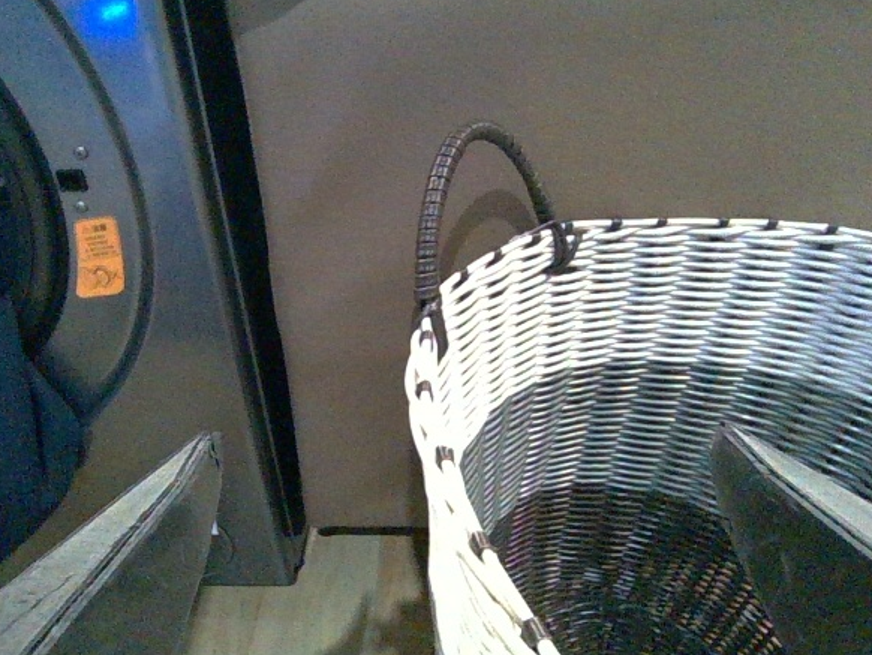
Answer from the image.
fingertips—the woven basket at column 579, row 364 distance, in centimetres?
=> Roughly 37.7 centimetres
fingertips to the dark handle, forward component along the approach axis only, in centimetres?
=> Roughly 26.4 centimetres
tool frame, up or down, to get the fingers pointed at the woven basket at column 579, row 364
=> Down
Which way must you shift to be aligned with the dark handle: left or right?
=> Right
